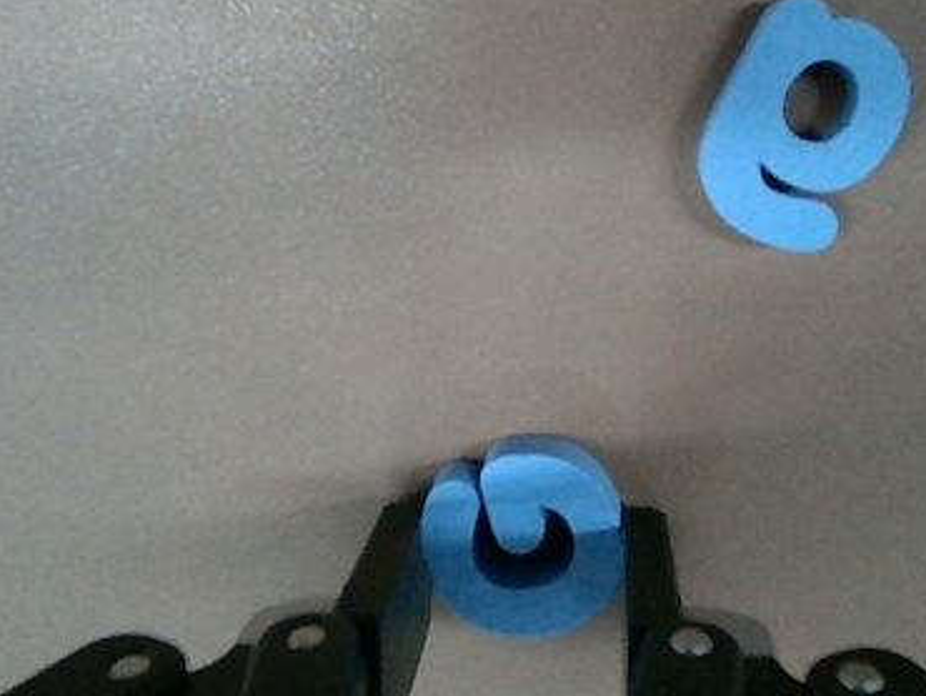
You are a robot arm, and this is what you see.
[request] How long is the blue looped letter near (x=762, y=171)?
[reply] roughly 3.3 cm
